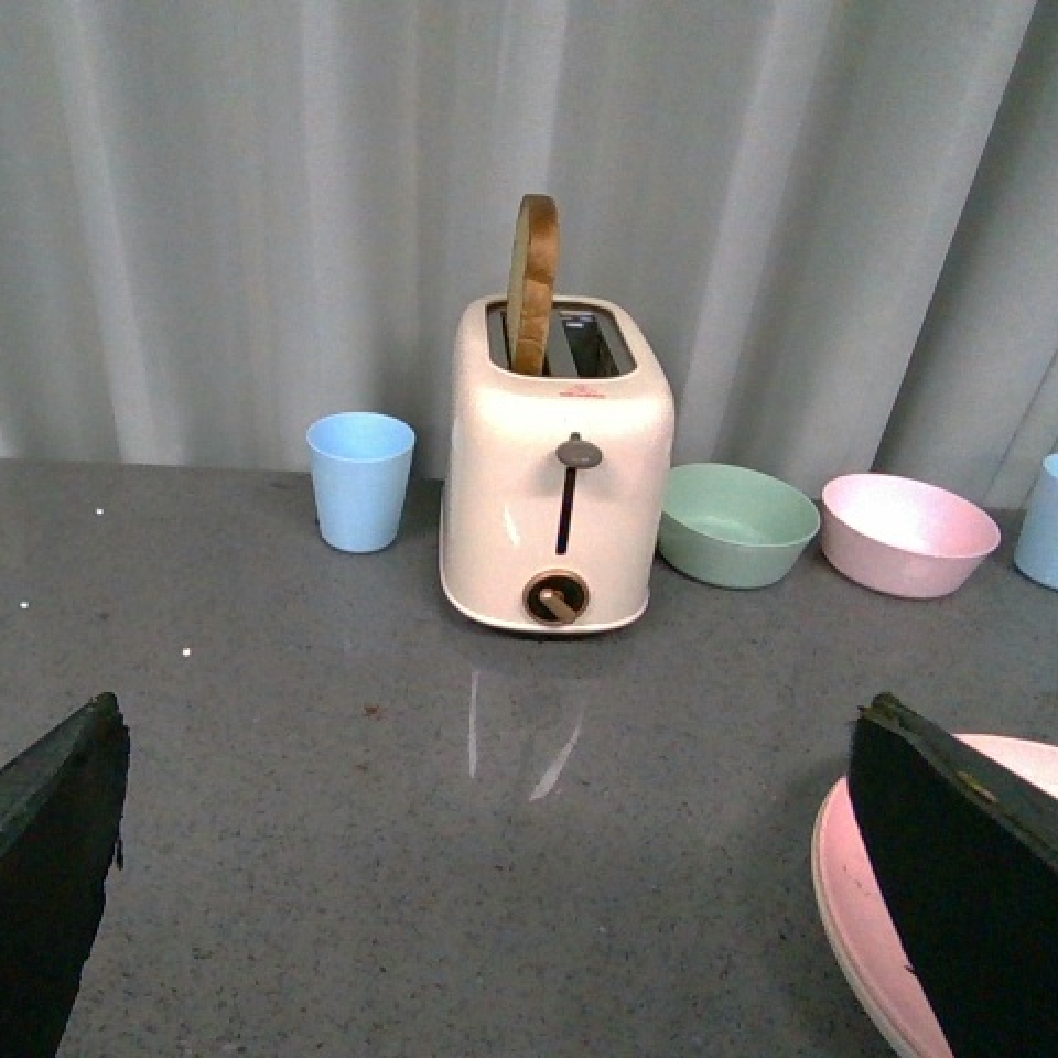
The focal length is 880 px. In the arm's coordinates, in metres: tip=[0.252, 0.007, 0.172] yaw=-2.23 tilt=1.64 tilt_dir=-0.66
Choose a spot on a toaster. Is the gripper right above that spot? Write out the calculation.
Toaster: at (554, 468)
Spot straight below the gripper: below the image
Offset right in the image: about 0.077 m
Offset up in the image: about 0.379 m
Image right, in the arm's axes = (cos(yaw), sin(yaw)) = (cos(-2.23), sin(-2.23)) = (-0.612, -0.790)
Image up, in the arm's axes = (-sin(yaw), cos(yaw)) = (0.790, -0.612)
Move = offset right * image right + offset up * image up = 0.077 * (-0.612, -0.790) + 0.379 * (0.790, -0.612) = (0.252, -0.293) m
New position = tip + move = (0.252, 0.007) + (0.252, -0.293) = (0.504, -0.286) m
Length of the move = sqrt(0.252^2 + (-0.293)^2) = 0.386 m
Lined up (within 0.02 m)? 0.386 >= 0.02, so no
